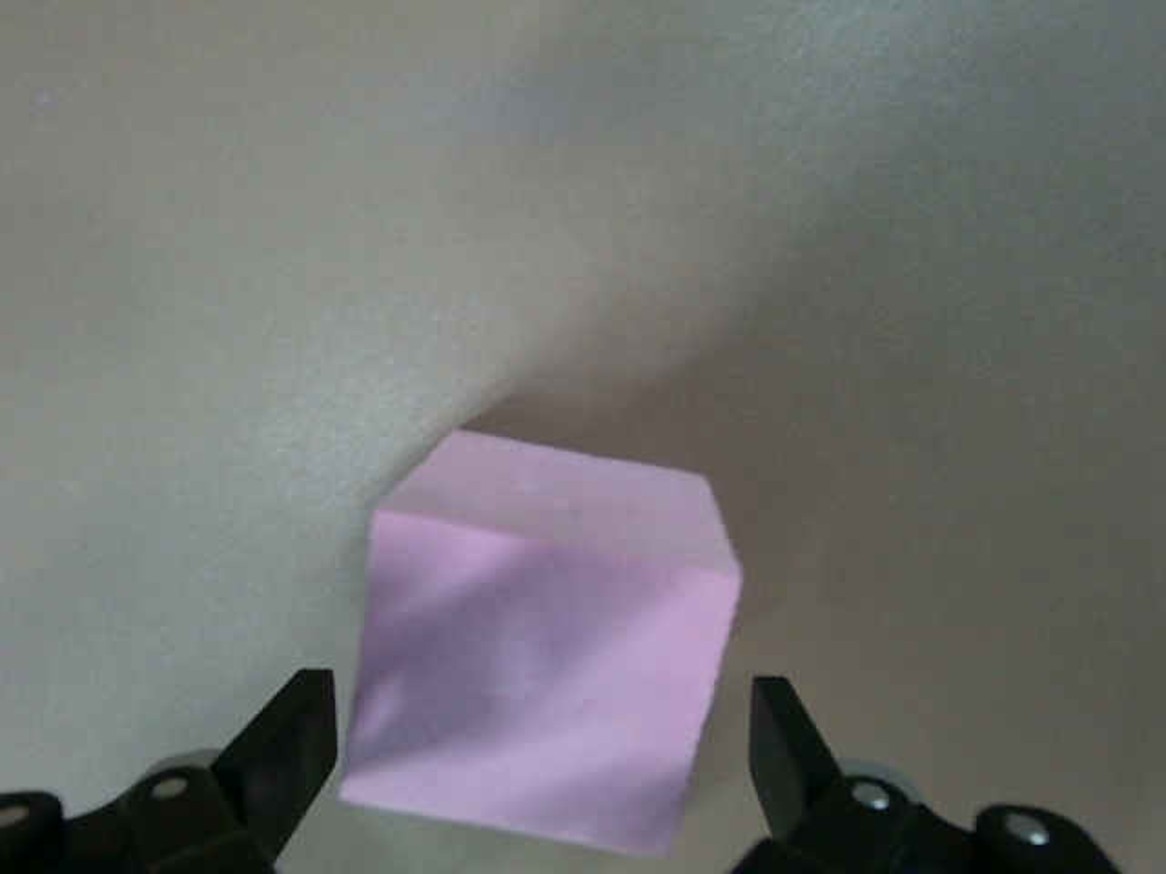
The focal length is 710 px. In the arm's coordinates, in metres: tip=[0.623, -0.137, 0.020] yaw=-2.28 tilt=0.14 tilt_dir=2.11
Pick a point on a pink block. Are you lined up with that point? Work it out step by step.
Pink block: at (552, 587)
Where the gripper would land: (544, 711)
Offset right in the picture: about 0.006 m
Offset up in the picture: about 0.046 m
Picture right, in the arm's axes = (cos(yaw), sin(yaw)) = (cos(-2.28), sin(-2.28)) = (-0.651, -0.759)
Picture up, in the arm's axes = (-sin(yaw), cos(yaw)) = (0.759, -0.651)
Move = offset right * picture right + offset up * picture up = 0.006 * (-0.651, -0.759) + 0.046 * (0.759, -0.651) = (0.031, -0.035) m
Goal = tip + move = (0.623, -0.137) + (0.031, -0.035) = (0.654, -0.172) m
Length of the move = sqrt(0.031^2 + (-0.035)^2) = 0.047 m
Lined up (within 0.02 m)? 0.047 >= 0.02, so no
